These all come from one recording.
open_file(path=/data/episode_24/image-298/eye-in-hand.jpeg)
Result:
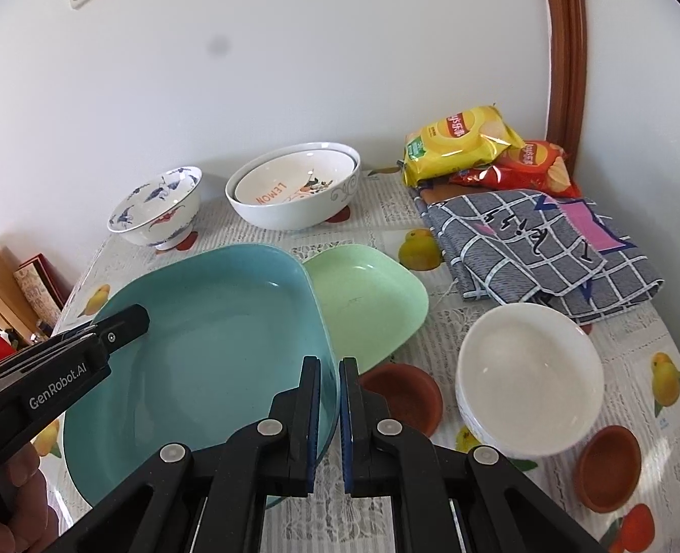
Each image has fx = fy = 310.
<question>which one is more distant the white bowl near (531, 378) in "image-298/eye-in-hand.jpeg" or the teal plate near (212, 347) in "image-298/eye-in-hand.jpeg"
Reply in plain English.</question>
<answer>In terms of distance to the camera, between the white bowl near (531, 378) in "image-298/eye-in-hand.jpeg" and the teal plate near (212, 347) in "image-298/eye-in-hand.jpeg" the larger belongs to the white bowl.</answer>
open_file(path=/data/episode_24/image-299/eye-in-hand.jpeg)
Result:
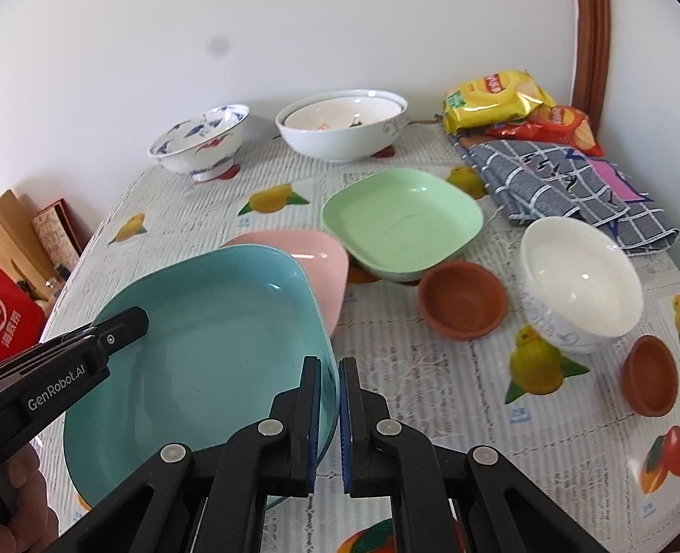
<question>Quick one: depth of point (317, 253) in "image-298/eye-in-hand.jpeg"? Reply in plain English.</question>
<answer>The camera sees point (317, 253) in "image-298/eye-in-hand.jpeg" at a depth of 37.2 centimeters.</answer>
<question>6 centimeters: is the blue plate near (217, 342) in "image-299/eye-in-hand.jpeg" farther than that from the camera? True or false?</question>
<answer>True</answer>
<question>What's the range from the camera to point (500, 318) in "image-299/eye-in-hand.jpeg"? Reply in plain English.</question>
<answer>Measured from the camera, point (500, 318) in "image-299/eye-in-hand.jpeg" is 20.5 centimeters away.</answer>
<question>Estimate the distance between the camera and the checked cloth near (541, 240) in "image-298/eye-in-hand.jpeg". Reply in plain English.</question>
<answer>From where the picture was taken, the checked cloth near (541, 240) in "image-298/eye-in-hand.jpeg" is about 30.5 centimeters away.</answer>
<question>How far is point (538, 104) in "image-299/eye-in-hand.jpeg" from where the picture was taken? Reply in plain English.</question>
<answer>Seen from the camera, point (538, 104) in "image-299/eye-in-hand.jpeg" lies at a depth of 33.5 centimeters.</answer>
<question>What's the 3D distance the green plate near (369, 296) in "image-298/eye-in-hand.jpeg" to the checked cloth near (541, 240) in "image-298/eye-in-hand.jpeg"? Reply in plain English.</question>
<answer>The 3D distance between the green plate near (369, 296) in "image-298/eye-in-hand.jpeg" and the checked cloth near (541, 240) in "image-298/eye-in-hand.jpeg" comes to 21.2 centimeters.</answer>
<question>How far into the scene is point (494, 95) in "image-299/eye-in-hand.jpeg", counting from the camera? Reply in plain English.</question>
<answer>The distance from the camera to point (494, 95) in "image-299/eye-in-hand.jpeg" is 37.6 centimeters.</answer>
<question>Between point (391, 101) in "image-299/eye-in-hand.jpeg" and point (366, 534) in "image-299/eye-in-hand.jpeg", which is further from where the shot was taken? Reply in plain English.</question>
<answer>Of point (366, 534) in "image-299/eye-in-hand.jpeg" and point (391, 101) in "image-299/eye-in-hand.jpeg", the camera is farther from point (391, 101) in "image-299/eye-in-hand.jpeg".</answer>
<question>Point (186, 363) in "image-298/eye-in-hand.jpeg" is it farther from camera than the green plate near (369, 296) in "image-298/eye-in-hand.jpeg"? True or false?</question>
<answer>False</answer>
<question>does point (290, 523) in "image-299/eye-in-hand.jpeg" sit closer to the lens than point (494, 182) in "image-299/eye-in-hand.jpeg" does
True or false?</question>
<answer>True</answer>
